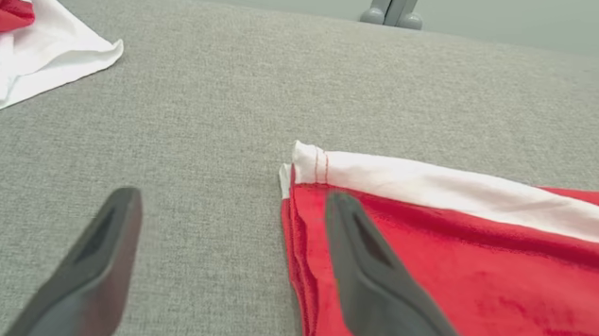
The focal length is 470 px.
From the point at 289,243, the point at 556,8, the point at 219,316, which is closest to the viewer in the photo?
the point at 219,316

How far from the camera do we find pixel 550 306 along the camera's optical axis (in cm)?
22.0

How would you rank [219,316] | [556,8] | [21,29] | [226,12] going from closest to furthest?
[219,316], [21,29], [226,12], [556,8]

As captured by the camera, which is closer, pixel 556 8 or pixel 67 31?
pixel 67 31

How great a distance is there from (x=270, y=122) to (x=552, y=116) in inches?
8.67

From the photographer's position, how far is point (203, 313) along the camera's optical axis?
0.19 m

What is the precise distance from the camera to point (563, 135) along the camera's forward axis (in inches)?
14.03

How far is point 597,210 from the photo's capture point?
0.25 m

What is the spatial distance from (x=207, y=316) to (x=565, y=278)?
16.9cm

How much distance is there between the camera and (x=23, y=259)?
0.18m

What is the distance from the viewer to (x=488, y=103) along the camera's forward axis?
14.48 inches

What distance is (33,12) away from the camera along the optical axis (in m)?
0.30

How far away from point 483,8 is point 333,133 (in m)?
0.65

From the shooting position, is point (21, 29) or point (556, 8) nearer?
point (21, 29)

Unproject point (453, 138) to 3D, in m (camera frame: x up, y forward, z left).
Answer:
(0.019, 0.320, -0.098)

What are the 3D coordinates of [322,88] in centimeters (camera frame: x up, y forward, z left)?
(5.6, 33.0, -1.5)

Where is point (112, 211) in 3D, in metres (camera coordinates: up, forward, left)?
(-0.009, 0.090, 0.038)

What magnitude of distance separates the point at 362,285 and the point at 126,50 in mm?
283

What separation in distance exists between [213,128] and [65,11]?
0.481 feet

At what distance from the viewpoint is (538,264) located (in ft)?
0.79

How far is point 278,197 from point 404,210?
0.06 metres

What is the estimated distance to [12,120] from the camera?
0.24 meters
